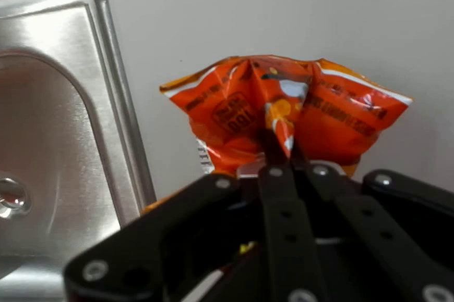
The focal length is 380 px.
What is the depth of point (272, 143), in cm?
14.8
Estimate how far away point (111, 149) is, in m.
0.278
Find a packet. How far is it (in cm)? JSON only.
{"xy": [325, 109], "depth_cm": 15.2}
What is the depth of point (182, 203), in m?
0.109
